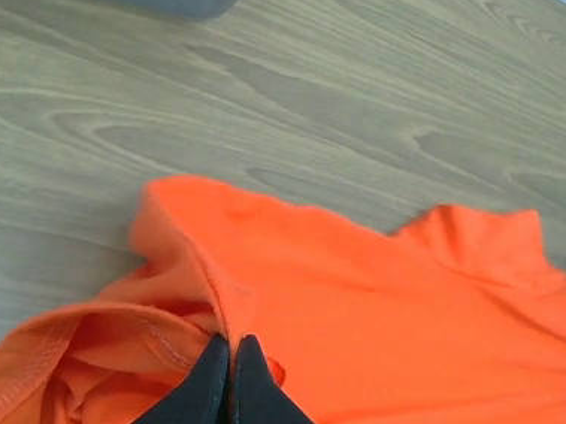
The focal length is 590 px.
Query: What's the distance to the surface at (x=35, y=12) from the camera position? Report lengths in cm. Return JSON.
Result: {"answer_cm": 33.2}
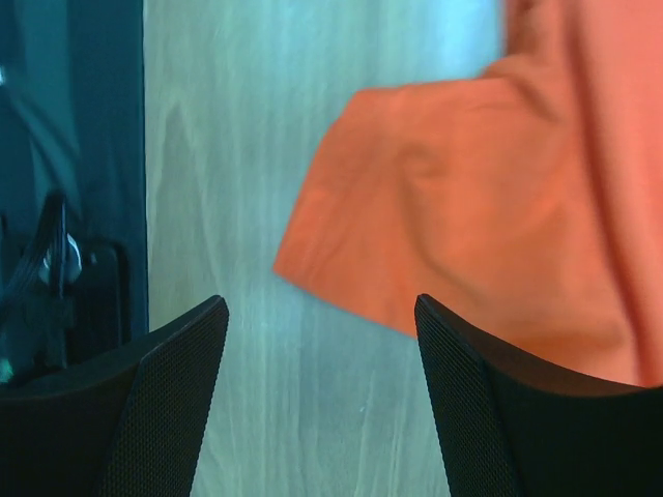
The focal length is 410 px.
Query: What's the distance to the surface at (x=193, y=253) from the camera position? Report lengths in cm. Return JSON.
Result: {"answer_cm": 21.9}
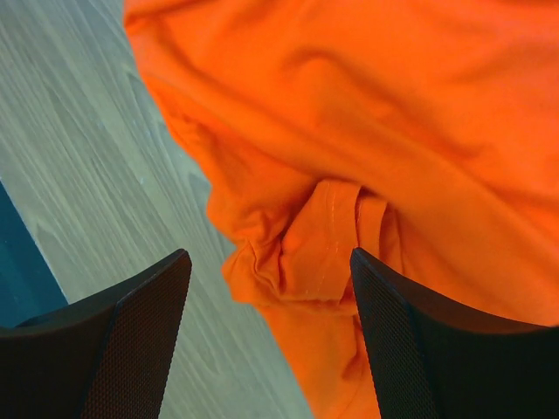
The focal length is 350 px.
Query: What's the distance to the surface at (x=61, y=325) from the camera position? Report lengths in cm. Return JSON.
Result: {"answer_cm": 7.2}
